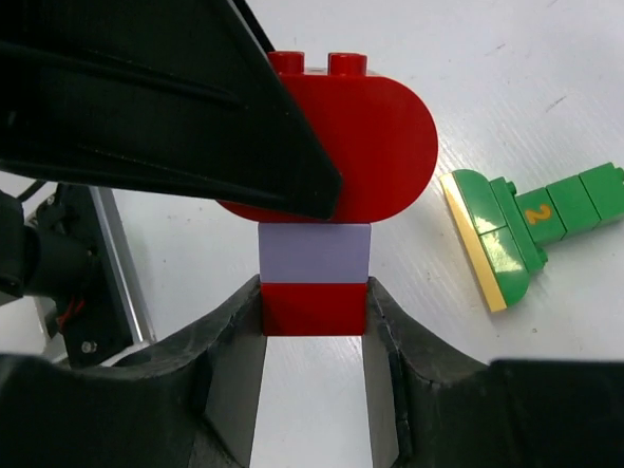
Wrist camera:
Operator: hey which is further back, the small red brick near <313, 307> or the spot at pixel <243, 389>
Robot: the small red brick near <313, 307>
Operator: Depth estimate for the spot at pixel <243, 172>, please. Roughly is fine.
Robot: around 10 cm
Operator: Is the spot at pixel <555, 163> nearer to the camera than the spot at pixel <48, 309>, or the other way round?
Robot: the spot at pixel <555, 163>
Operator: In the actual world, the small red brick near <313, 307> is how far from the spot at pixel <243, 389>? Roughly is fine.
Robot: around 4 cm
